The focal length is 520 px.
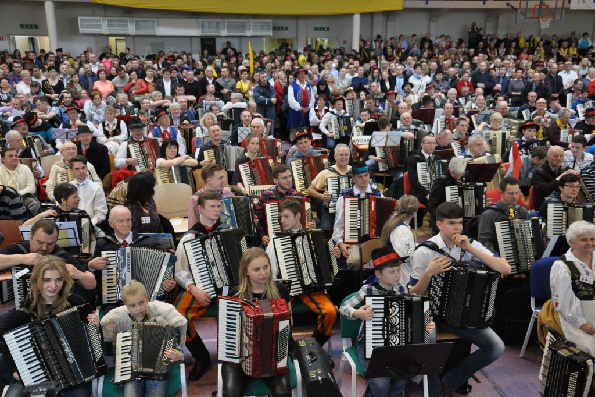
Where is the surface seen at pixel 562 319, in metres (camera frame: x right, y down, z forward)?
(2.16, 0.98, 4.25)

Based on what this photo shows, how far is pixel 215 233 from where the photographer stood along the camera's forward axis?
455cm

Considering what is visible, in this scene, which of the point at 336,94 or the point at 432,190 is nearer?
the point at 432,190

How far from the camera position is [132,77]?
13.8m

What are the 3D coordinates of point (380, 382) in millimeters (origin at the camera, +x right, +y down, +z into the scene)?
(623, 1380, 3928)

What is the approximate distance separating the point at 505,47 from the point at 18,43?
798 inches

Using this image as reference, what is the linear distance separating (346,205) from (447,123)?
19.0 ft

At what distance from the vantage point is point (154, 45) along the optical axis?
880 inches

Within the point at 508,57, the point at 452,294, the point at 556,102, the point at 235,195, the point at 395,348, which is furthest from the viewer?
the point at 508,57

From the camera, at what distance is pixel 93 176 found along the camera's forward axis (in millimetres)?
7020

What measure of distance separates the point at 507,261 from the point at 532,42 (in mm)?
20972

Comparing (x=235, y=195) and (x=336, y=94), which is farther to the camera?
(x=336, y=94)

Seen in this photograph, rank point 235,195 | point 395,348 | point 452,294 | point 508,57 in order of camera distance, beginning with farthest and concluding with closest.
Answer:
point 508,57 > point 235,195 > point 452,294 > point 395,348

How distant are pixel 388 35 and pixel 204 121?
1725 cm

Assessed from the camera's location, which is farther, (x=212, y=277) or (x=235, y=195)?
(x=235, y=195)

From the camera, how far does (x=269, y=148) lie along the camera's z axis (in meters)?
8.91

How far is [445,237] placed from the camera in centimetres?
445

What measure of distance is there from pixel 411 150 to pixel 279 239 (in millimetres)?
5203

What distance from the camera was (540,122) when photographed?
10719 millimetres

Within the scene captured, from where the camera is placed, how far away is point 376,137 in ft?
28.6

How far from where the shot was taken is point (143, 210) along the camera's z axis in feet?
18.0

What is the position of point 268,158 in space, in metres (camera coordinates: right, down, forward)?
(-0.43, -0.60, 7.70)

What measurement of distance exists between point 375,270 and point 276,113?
1044cm
